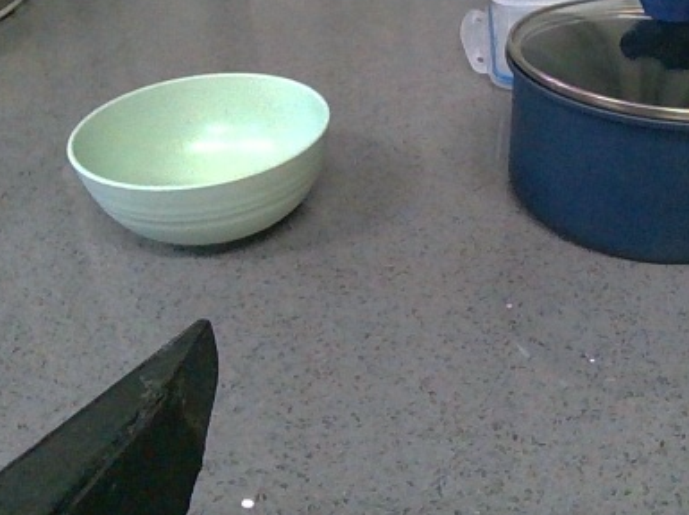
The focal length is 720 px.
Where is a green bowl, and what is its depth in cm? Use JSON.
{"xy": [195, 161], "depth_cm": 42.2}
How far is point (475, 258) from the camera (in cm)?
36.5
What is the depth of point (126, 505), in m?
0.076
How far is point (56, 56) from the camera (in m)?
0.616
